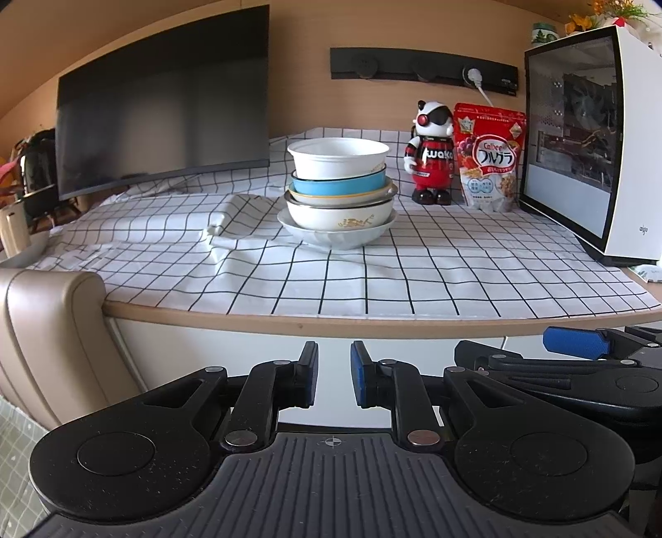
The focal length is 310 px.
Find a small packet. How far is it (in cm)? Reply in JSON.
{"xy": [488, 135], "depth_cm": 59.8}
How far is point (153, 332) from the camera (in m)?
0.326
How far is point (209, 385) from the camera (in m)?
0.082
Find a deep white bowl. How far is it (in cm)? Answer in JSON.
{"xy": [318, 157], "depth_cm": 37.9}
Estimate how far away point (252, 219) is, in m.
0.575
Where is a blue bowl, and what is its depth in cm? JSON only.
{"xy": [364, 183], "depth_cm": 39.4}
